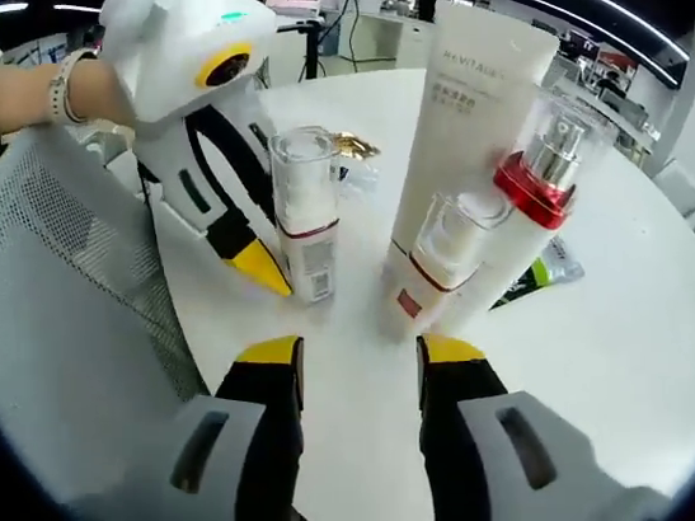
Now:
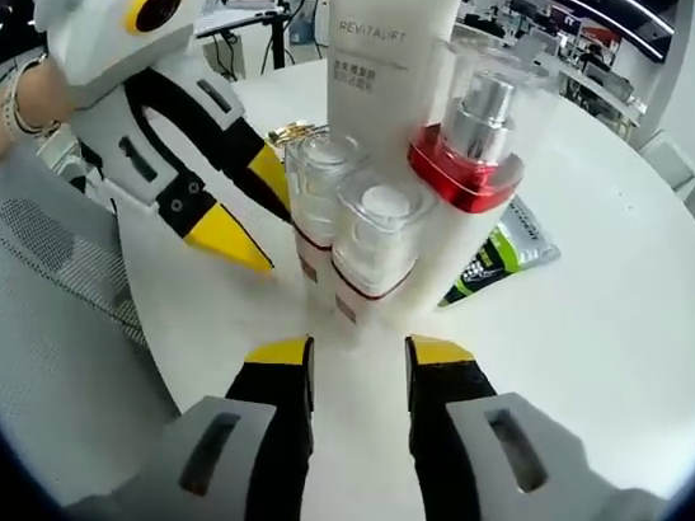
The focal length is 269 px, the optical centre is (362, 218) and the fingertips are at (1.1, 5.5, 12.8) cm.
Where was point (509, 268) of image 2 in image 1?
[540, 283]
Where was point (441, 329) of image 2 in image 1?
[460, 330]
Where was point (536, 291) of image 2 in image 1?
[561, 304]
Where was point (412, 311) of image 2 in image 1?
[463, 313]
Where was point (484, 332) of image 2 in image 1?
[512, 337]
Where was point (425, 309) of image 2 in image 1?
[479, 310]
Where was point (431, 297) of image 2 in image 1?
[486, 300]
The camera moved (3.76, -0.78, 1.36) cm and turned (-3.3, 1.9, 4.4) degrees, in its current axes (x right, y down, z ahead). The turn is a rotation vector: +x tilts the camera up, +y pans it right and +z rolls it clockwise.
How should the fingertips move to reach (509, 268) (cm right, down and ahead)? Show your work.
Match in image 1: (540, 283)
Lens distortion: too large to triangulate
Depth ≈ 20.6 cm
Right of the camera ≈ 12.9 cm
Down from the camera ≈ 4.3 cm
From the fingertips = (right, down, depth) - fingertips = (12.9, 4.3, 20.6) - (1.1, 5.5, 12.8) = (11.8, -1.2, 7.8) cm
Between the fingers? no
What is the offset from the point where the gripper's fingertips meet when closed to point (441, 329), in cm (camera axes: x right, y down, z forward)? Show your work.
Match in image 1: (460, 330)
Lens distortion: too large to triangulate
Depth ≈ 17.1 cm
Right of the camera ≈ 5.6 cm
Down from the camera ≈ 7.8 cm
From the fingertips = (right, down, depth) - fingertips = (5.6, 7.8, 17.1) - (1.1, 5.5, 12.8) = (4.5, 2.3, 4.3) cm
Between the fingers? no
